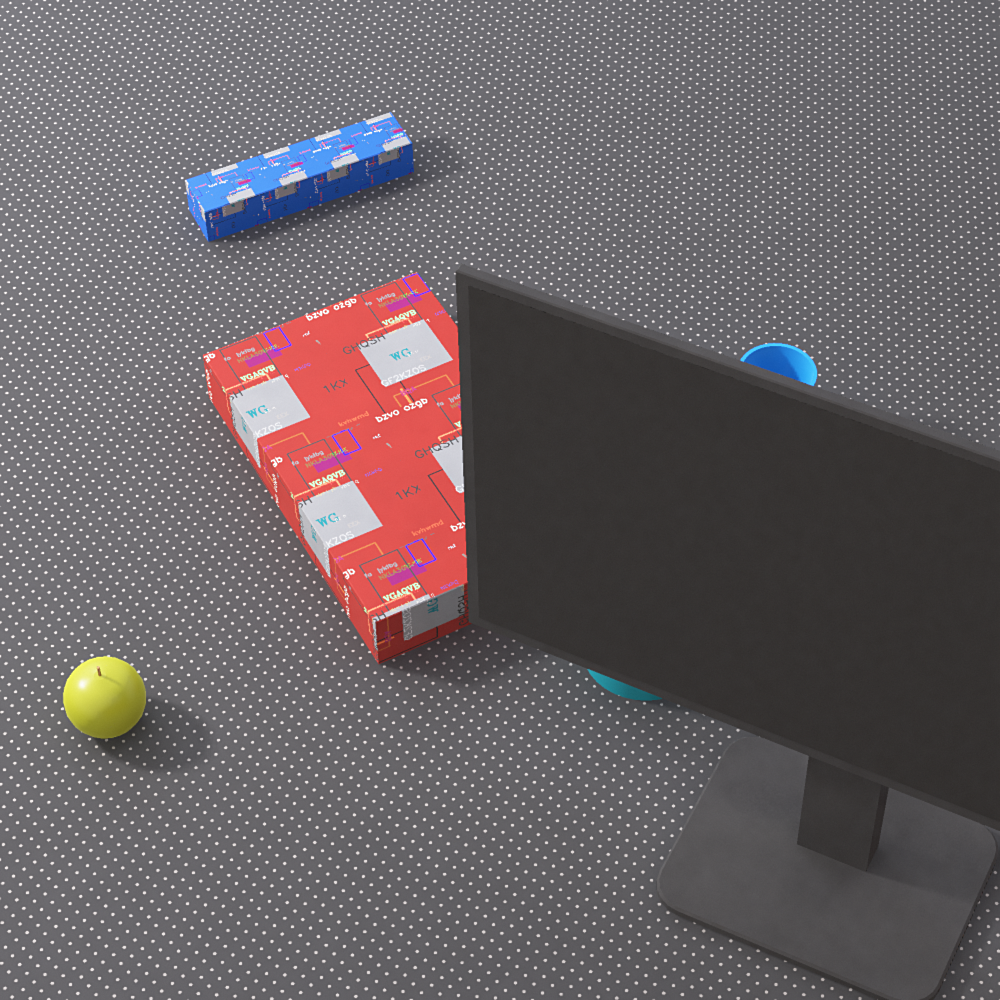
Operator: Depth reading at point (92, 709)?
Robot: 1.97 meters
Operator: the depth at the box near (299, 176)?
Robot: 2.36 meters
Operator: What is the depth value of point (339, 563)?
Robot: 2.05 meters
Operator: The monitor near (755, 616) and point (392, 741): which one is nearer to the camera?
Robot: The monitor near (755, 616)
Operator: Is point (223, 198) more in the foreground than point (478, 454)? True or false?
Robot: False
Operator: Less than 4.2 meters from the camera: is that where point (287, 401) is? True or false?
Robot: True
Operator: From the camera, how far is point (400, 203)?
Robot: 2.39 meters
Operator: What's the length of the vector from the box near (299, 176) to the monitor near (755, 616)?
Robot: 0.81 meters
